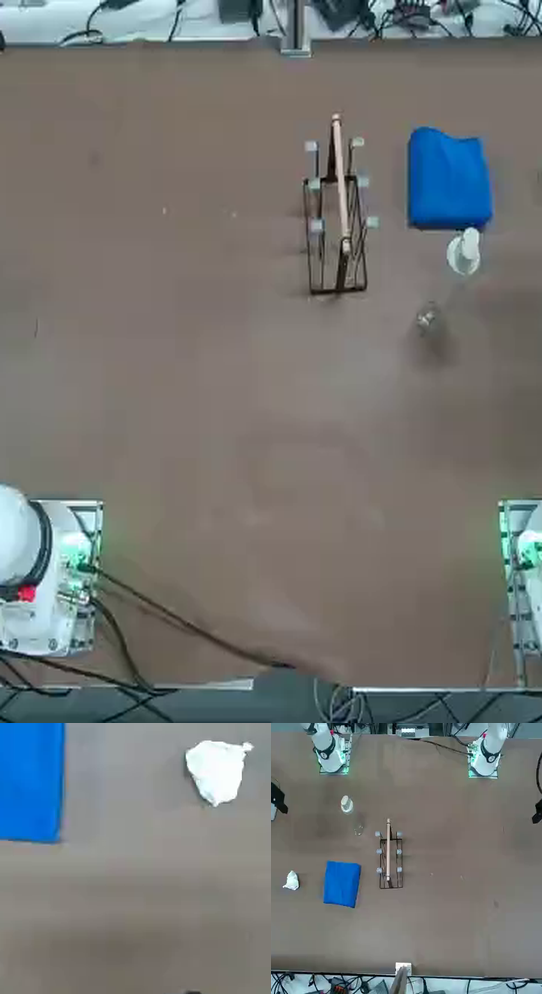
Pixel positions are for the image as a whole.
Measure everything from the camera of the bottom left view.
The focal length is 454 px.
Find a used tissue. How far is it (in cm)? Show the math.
Pixel: (217, 771)
Edges: (215, 806), (219, 742)
Apparent size = √((219 − 215)² + (806 − 742)²) = 64 px
Actual size ≈ 7.9 cm
Distance from the camera = focal length × actual size ÷ apparent size = 454 × 7.9 ÷ 64 = 56.0 cm
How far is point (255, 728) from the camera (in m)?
0.577
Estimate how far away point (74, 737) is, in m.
0.577
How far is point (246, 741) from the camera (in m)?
0.580
